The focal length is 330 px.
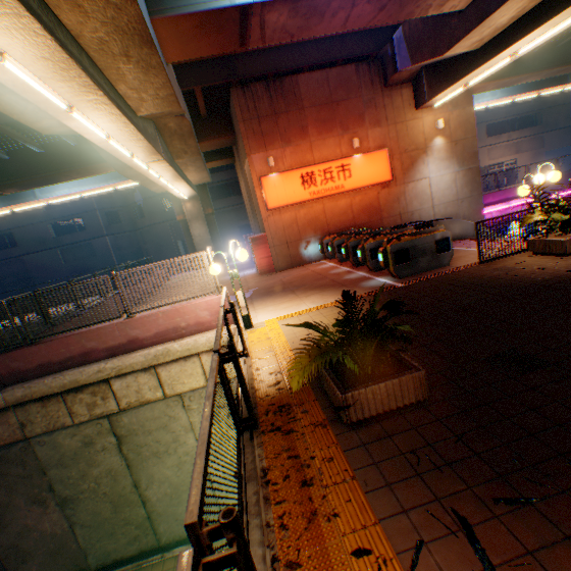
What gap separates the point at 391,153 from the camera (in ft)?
56.0

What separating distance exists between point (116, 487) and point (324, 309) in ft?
25.5

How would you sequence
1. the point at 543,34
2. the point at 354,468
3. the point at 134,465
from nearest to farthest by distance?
1. the point at 354,468
2. the point at 134,465
3. the point at 543,34

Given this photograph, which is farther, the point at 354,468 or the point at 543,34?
the point at 543,34

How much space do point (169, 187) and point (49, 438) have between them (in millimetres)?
16422

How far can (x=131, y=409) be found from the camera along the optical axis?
8816mm

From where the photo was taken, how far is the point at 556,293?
6.05 m

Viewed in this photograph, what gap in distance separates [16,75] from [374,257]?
10053mm

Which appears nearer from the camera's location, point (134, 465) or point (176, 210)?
point (134, 465)

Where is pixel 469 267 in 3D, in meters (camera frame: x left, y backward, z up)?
(-5.18, -9.15, 0.49)

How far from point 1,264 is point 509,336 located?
48.2 metres

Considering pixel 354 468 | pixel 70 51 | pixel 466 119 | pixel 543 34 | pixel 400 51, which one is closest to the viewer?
pixel 354 468

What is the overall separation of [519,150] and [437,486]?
185 feet

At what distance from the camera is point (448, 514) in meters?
2.47

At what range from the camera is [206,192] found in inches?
1141

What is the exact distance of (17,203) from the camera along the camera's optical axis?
22686 mm

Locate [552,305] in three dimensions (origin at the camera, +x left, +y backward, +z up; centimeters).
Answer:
(-462, -559, -35)

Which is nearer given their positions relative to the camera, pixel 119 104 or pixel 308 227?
pixel 119 104

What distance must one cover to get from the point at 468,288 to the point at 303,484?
20.6 feet

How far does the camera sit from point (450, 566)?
2.12 m

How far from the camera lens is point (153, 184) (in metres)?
22.3

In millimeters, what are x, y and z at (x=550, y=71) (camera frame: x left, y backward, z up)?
(-17429, -21856, 14016)

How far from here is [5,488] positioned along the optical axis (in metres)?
8.63
